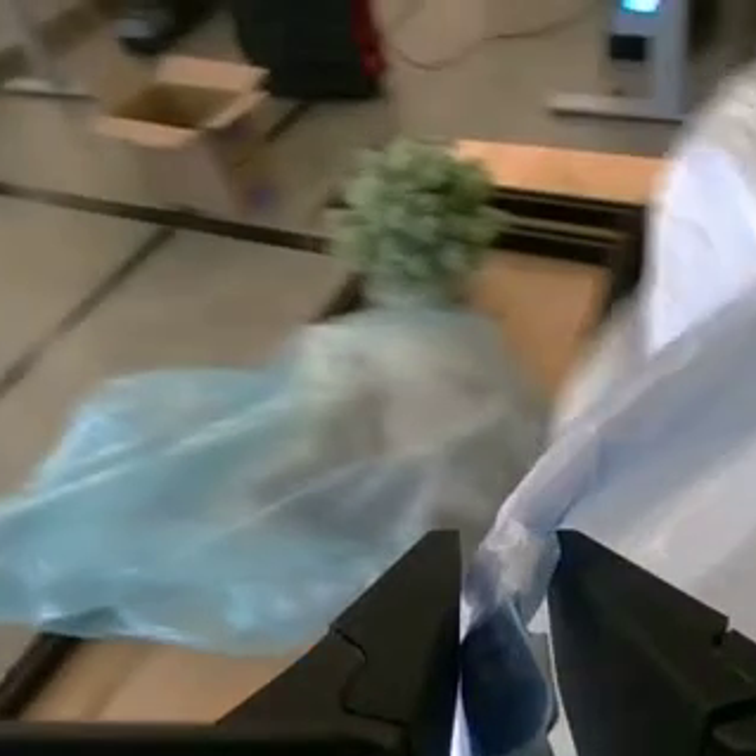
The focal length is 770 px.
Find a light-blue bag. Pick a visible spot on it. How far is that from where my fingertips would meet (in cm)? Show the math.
Where the fingertips would meet: pixel (498, 567), depth ≈ 11.0 cm
Light-blue bag: pixel (235, 489), depth ≈ 48.9 cm
Ahead = object depth − fingertip depth = 48.9 − 11.0 = 37.9 cm
Right of the fingertips ≈ -13.2 cm
Down from the fingertips ≈ 1.7 cm
Total distance = √(ahead² + right² + down²) = √(37.9² + (-13.2)² + 1.7²) = 40.2 cm
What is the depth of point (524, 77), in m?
2.507
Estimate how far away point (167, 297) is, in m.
2.136
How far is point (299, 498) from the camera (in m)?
0.466
